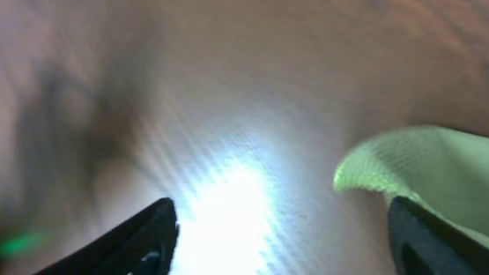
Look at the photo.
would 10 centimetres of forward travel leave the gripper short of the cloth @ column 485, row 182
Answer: No.
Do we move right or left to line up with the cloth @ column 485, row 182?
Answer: Pretty sure it's right.
